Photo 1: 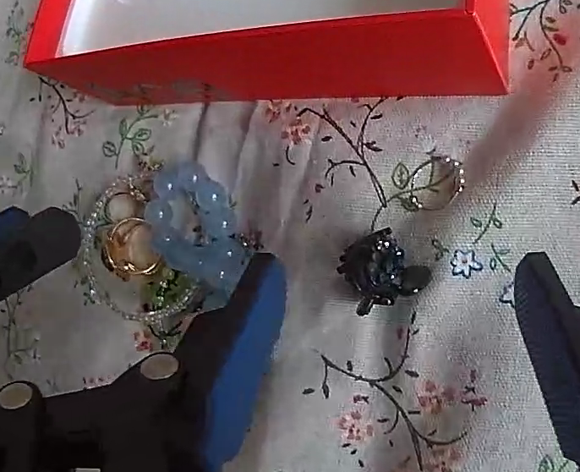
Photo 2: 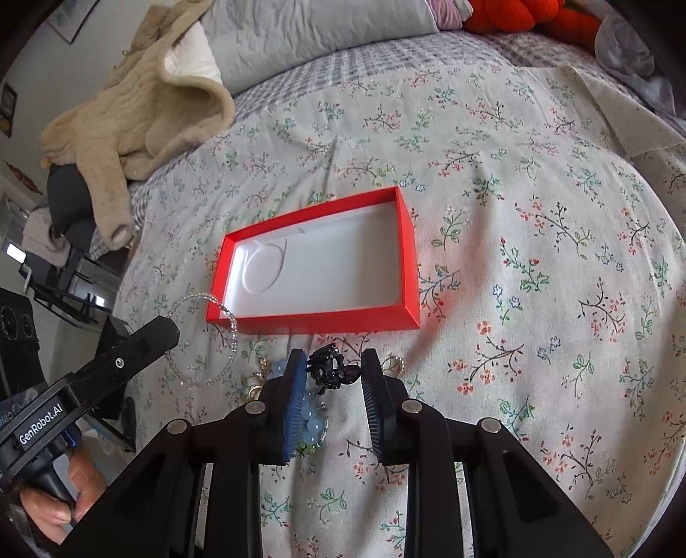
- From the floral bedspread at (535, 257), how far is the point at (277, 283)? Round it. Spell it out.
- Twenty-two centimetres.
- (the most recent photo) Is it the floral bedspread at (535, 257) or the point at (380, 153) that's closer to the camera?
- The floral bedspread at (535, 257).
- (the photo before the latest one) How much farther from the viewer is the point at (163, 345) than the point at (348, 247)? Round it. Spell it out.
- Five centimetres.
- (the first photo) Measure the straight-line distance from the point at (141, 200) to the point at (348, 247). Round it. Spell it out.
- Ten centimetres.
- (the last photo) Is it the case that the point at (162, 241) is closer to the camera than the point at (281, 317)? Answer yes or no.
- No.
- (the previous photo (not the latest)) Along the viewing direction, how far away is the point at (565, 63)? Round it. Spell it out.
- Fourteen centimetres.
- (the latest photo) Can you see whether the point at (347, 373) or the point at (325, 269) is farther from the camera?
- The point at (325, 269).
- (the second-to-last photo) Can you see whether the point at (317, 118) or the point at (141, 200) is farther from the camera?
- The point at (141, 200).
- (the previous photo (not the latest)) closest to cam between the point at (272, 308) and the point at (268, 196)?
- The point at (272, 308).
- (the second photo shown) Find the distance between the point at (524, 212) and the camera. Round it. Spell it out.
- Eighteen centimetres.
